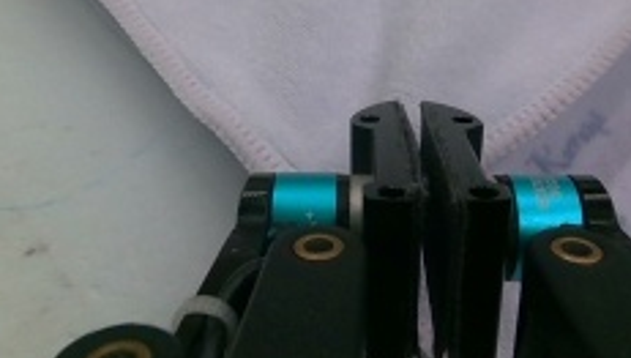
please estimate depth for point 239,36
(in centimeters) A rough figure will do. It's roughly 16cm from the lens.
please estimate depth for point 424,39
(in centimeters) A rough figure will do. It's roughly 16cm from the lens.
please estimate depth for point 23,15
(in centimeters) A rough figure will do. It's roughly 17cm from the lens.
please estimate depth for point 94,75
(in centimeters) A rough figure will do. It's roughly 16cm from the lens.
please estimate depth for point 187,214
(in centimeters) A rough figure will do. It's roughly 14cm from the lens.
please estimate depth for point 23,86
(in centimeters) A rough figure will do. It's roughly 16cm from the lens.
